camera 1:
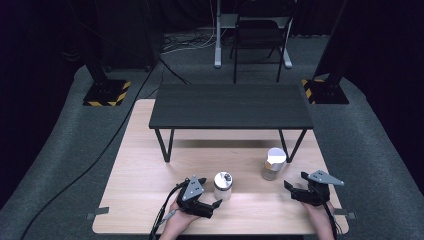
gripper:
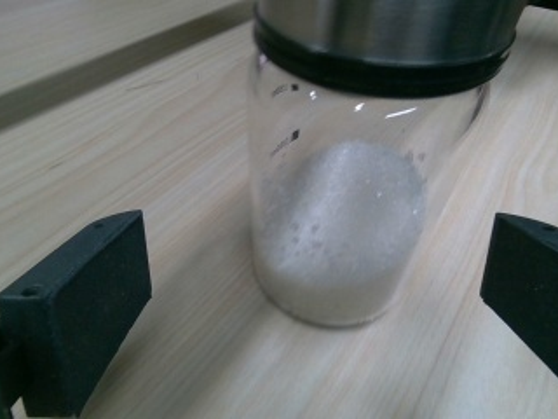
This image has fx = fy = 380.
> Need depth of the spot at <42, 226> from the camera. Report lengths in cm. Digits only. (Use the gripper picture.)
17.6
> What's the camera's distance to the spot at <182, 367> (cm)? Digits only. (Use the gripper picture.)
13.0
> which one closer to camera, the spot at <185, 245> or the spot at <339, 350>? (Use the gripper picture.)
spot at <339, 350>
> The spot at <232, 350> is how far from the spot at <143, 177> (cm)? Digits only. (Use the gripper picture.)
11.1
